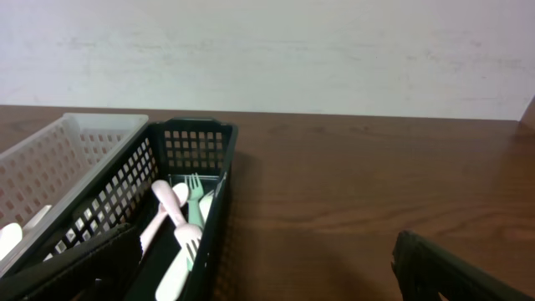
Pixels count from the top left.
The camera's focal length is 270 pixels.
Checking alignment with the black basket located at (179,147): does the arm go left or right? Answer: Measured against the claw, the black basket lies left.
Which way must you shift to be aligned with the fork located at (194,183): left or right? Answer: The lateral correction needed for the fork located at (194,183) is to the left.
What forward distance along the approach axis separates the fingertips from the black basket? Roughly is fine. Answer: Along the tool axis, the black basket sits beyond the tool tip by 28 cm.
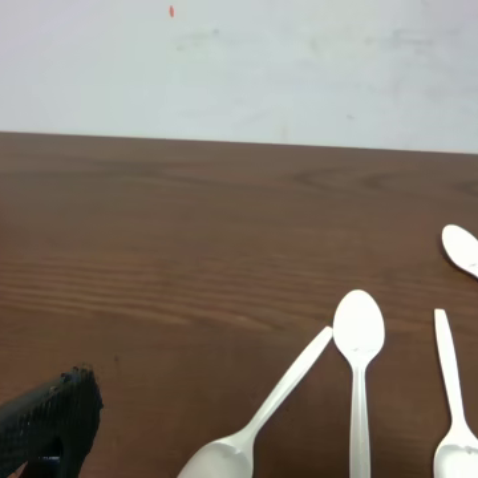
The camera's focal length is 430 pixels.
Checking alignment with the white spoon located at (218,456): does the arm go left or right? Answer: Measured against the claw, the white spoon located at (218,456) lies left.
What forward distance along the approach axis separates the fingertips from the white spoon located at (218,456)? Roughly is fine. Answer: Along the tool axis, the white spoon located at (218,456) sits beyond the tool tip by 9 cm.
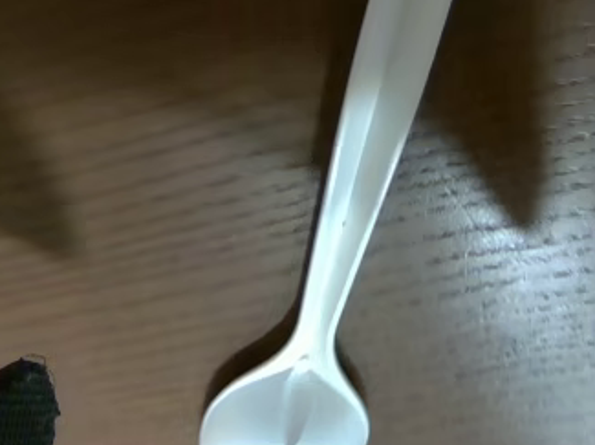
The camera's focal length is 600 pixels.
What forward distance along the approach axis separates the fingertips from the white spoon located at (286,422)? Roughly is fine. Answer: Along the tool axis, the white spoon located at (286,422) sits beyond the tool tip by 2 cm.
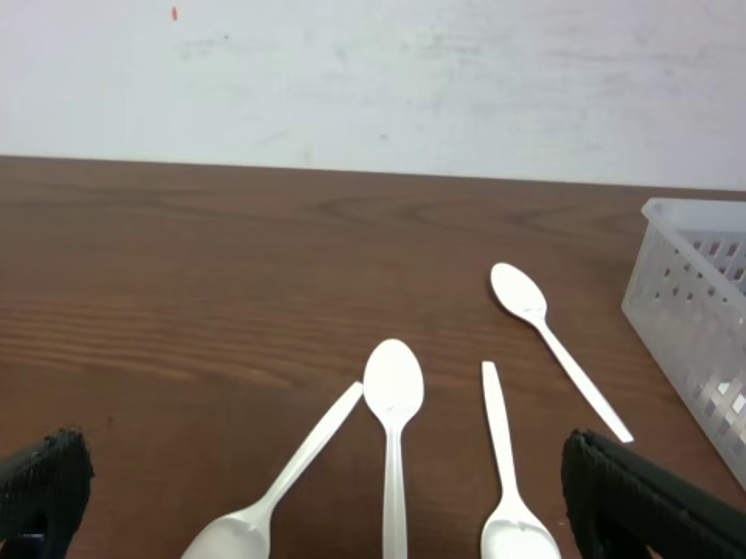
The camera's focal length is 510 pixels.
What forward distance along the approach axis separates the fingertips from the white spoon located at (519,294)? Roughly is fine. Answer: Along the tool axis, the white spoon located at (519,294) sits beyond the tool tip by 28 cm.
